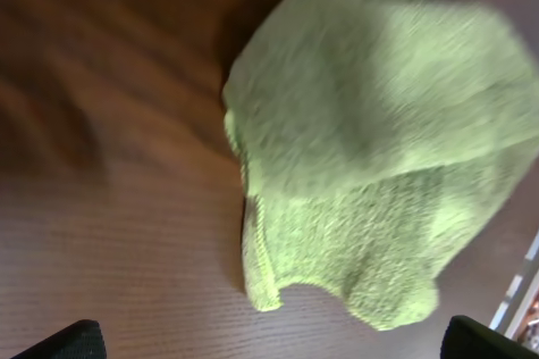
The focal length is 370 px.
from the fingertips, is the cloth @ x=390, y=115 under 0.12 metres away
yes
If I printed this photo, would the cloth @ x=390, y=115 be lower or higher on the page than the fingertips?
higher
